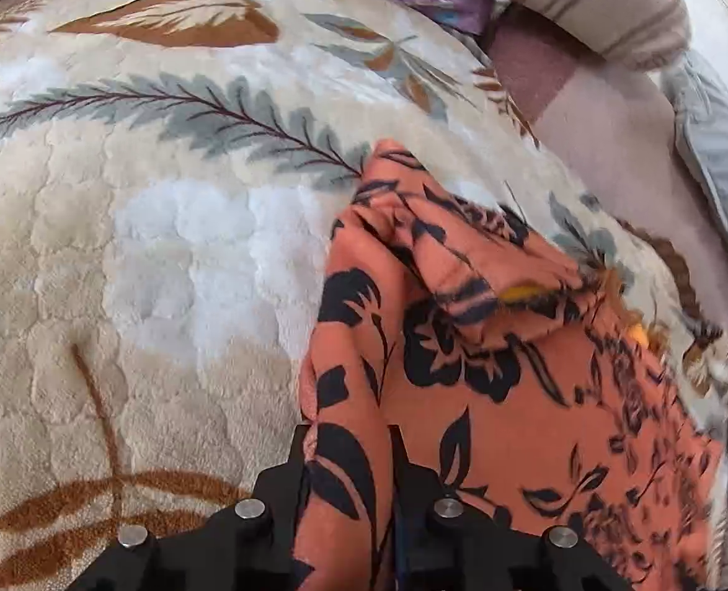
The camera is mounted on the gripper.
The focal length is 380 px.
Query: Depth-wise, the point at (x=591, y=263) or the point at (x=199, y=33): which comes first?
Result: point at (x=199, y=33)
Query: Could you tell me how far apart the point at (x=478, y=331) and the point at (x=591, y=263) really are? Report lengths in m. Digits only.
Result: 0.249
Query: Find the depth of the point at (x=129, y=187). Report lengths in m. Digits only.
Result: 0.131
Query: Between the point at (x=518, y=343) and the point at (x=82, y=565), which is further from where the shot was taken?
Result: point at (x=518, y=343)
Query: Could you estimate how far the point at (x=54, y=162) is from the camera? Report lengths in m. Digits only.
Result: 0.117
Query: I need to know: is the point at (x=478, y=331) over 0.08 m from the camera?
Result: yep
